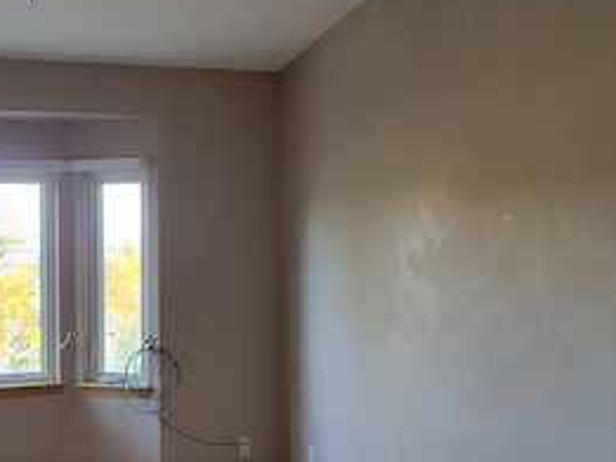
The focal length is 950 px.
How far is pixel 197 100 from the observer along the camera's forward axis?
5.54 metres

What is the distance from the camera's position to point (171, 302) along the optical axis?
5459 millimetres

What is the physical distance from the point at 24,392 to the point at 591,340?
132 inches

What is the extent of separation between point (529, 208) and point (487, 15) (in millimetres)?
852

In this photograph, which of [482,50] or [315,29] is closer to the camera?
[482,50]

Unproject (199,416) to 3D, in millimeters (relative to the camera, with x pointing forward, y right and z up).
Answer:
(5521, -639, -1082)

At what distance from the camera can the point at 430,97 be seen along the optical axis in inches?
173

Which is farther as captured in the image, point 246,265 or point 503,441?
point 246,265

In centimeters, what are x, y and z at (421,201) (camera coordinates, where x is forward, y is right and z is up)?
(446, 52, 14)

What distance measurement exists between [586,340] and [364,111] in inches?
72.2

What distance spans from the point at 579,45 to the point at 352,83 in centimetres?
162

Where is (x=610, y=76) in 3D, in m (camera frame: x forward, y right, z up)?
(3.45, 1.06, 0.54)

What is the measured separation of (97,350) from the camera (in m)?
5.64

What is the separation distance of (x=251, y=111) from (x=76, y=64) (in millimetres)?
1069

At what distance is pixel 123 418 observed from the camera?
5.53 m

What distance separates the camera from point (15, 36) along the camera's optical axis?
4.81m

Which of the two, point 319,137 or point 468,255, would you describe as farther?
point 319,137

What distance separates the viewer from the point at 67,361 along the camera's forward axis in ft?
18.5

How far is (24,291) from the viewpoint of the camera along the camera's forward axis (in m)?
5.58

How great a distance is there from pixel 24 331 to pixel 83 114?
1359 mm

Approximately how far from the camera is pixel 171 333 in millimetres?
5469
